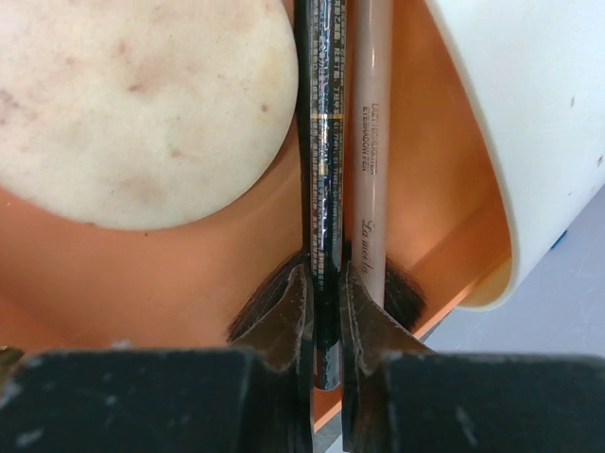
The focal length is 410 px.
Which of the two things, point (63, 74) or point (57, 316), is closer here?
point (63, 74)

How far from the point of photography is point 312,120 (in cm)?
11.9

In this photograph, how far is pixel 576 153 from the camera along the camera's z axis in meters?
0.096

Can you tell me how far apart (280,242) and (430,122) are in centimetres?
7.4

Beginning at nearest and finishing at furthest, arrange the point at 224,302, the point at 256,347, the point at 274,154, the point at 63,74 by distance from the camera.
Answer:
the point at 256,347
the point at 63,74
the point at 274,154
the point at 224,302

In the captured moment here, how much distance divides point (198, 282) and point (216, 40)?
81 mm

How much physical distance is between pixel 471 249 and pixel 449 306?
0.092 feet

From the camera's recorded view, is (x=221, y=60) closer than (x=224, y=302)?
Yes

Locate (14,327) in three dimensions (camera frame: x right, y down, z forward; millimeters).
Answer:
(-83, 29, 124)

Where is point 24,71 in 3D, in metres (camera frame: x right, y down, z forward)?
(-0.066, -0.037, 0.102)

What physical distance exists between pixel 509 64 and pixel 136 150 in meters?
0.095

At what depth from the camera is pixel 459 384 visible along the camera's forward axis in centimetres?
3.1

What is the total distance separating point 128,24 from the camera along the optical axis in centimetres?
10.5

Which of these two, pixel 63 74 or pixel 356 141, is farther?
pixel 356 141

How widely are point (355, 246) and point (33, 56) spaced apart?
0.340 feet

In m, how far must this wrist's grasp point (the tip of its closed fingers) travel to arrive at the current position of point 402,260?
0.043

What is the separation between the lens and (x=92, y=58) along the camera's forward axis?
106 mm

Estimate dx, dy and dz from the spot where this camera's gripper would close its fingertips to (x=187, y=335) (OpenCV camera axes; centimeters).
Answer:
(-5.2, 2.3, 0.5)

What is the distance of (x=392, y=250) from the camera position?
0.172 meters

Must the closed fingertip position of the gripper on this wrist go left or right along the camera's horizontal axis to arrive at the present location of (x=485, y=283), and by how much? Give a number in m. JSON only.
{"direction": "right", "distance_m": 0.059}

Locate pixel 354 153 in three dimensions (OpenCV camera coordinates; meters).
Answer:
(0.017, -0.024, 0.134)

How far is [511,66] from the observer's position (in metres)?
0.076

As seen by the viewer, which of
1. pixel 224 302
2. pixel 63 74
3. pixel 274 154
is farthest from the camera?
pixel 224 302

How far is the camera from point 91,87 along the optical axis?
0.353 feet

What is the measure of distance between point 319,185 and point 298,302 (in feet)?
0.123

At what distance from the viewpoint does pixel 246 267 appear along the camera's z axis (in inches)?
6.02

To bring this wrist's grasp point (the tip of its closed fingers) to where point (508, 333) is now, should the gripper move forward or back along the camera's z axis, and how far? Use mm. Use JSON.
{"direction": "forward", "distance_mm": 306}
